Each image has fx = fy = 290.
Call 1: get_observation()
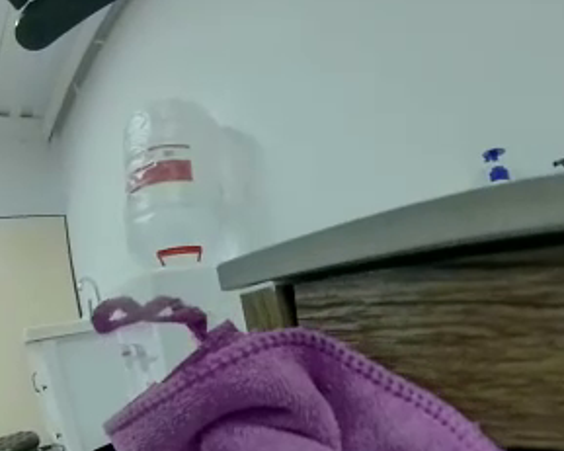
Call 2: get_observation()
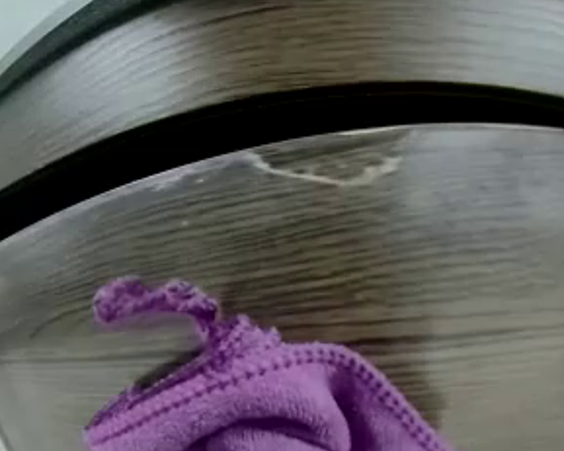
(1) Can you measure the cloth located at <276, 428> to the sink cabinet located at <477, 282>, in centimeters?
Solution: About 7.8 centimeters.
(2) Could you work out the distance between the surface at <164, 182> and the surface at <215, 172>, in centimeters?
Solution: About 1.9 centimeters.
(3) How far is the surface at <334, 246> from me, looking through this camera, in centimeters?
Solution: About 9.1 centimeters.
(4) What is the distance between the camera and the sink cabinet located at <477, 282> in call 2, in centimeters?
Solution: About 8.2 centimeters.
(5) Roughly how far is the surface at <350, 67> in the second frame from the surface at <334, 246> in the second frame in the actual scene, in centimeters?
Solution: About 5.2 centimeters.
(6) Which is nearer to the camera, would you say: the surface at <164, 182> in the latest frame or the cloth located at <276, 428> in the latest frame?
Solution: The cloth located at <276, 428> in the latest frame.
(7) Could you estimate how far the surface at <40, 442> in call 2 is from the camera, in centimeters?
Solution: About 11.9 centimeters.
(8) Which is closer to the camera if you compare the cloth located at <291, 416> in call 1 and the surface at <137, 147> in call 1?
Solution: The cloth located at <291, 416> in call 1.
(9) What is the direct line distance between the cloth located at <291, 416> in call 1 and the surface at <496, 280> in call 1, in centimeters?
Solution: About 6.9 centimeters.
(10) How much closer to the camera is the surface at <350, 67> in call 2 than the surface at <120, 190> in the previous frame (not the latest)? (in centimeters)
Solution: 139.4 centimeters.
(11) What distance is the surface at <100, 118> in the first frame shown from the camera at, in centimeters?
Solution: About 177.4 centimeters.
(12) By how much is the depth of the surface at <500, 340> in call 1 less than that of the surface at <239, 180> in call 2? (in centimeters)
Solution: 3.6 centimeters.
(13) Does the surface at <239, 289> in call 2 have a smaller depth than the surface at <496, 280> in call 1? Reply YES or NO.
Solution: NO.
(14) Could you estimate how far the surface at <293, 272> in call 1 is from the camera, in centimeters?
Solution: About 9.7 centimeters.
